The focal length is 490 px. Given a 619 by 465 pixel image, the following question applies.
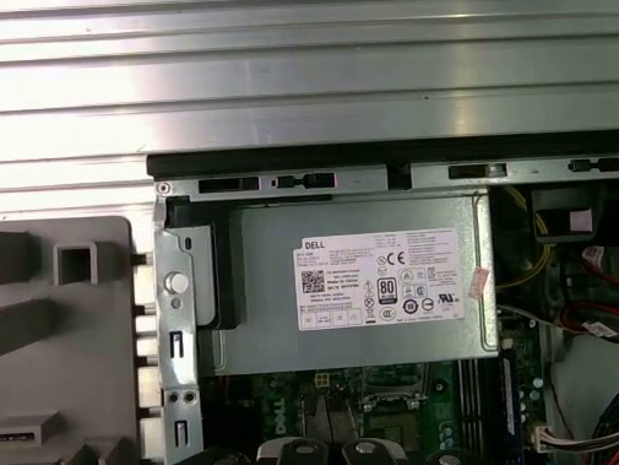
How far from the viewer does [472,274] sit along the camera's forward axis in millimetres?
228

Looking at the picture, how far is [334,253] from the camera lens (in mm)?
225

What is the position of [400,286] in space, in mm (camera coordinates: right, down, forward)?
(42, 25, 227)

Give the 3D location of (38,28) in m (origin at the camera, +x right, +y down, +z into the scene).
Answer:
(-0.218, -0.164, 0.378)

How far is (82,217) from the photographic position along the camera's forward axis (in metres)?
0.372

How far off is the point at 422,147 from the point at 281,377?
0.218 meters

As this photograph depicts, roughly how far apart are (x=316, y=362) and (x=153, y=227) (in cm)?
9.6

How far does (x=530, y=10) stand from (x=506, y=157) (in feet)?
0.817

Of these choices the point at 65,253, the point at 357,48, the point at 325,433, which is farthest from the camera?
the point at 357,48

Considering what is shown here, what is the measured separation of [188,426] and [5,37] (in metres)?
0.350

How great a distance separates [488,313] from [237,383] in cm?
16.9

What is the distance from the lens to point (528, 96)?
0.395m

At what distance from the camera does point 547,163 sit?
0.725ft

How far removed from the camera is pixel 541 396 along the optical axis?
1.216ft

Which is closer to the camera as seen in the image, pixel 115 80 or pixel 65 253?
pixel 65 253

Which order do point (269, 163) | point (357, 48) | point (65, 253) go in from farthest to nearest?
point (357, 48), point (65, 253), point (269, 163)

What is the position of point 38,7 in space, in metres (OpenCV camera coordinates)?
(-0.218, -0.181, 0.378)

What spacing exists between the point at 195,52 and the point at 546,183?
28.4 centimetres

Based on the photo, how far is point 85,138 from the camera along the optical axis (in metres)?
0.378

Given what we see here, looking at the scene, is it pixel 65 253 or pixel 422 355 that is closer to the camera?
pixel 422 355

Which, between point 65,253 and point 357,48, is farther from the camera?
point 357,48

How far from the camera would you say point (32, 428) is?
13.52 inches

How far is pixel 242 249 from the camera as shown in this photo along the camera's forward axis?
0.731 ft
